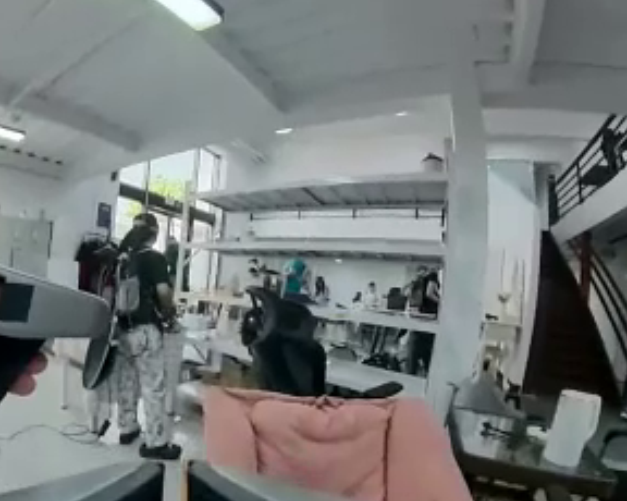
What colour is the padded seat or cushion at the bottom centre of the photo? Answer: Salmon pink
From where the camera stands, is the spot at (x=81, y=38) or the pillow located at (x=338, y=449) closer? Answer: pillow located at (x=338, y=449)
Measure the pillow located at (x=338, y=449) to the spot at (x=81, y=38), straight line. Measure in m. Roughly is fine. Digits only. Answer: 2.9
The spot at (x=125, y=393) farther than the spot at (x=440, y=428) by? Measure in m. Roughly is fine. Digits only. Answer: 0.8
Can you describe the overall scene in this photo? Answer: This is a bright indoor space with white walls, a white ceiling and tall open shelving across the middle. A pink padded seat or cushion is in the foreground with a black office chair behind it, and people are standing on the left and further back. A dark staircase with railings goes up on the right.
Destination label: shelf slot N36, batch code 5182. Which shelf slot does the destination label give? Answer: The label gives shelf slot N36.
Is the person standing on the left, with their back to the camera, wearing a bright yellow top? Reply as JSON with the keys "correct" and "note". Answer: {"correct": false, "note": "The top is dark, not bright yellow."}
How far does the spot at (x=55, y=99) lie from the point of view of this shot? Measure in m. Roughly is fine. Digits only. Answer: 2.5
